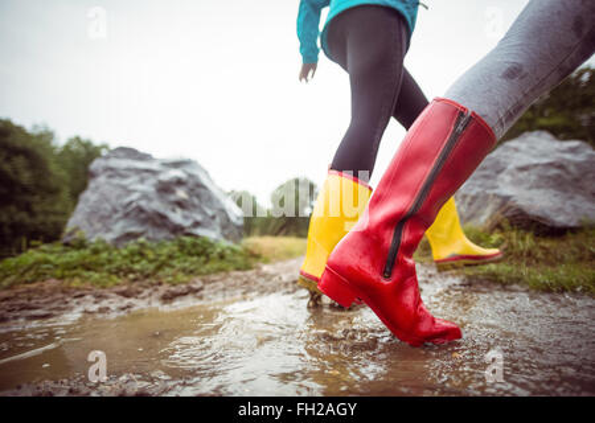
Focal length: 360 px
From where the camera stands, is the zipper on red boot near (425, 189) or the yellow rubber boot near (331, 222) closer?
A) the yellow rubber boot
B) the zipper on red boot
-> B
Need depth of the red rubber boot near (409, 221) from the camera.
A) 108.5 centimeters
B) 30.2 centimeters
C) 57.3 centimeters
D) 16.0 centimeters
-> C
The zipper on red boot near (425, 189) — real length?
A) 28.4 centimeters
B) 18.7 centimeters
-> A
